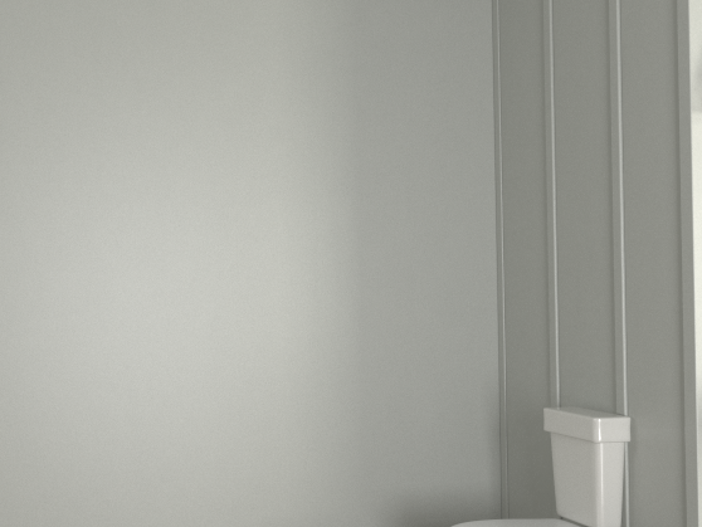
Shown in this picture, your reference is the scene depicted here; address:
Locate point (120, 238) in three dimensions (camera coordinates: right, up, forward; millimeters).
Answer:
(-790, 87, 3759)

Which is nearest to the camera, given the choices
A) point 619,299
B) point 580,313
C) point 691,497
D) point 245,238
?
point 691,497

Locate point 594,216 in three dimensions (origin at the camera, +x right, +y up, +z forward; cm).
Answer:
(76, 15, 359)

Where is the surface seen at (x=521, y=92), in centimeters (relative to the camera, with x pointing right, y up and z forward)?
(60, 61, 404)

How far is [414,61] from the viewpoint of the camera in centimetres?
413

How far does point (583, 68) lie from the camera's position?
3646mm

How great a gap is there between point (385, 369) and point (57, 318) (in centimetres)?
119

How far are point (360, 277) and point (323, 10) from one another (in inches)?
38.1

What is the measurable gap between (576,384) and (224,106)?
5.00ft

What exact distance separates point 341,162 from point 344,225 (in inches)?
8.9

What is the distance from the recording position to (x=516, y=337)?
4.09 metres

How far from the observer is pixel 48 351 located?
367 centimetres

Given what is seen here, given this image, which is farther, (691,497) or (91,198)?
(91,198)

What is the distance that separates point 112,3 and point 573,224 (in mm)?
1717

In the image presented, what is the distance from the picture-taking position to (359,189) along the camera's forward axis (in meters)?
4.05

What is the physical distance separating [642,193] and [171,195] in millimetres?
1545

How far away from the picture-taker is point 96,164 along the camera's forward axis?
3.74m

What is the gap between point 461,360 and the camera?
13.6 feet

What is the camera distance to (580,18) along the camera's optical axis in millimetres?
3660

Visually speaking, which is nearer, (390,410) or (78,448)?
(78,448)

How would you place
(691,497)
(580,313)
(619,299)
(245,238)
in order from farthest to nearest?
1. (245,238)
2. (580,313)
3. (619,299)
4. (691,497)

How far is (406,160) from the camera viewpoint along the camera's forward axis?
162 inches

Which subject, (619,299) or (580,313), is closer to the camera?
(619,299)
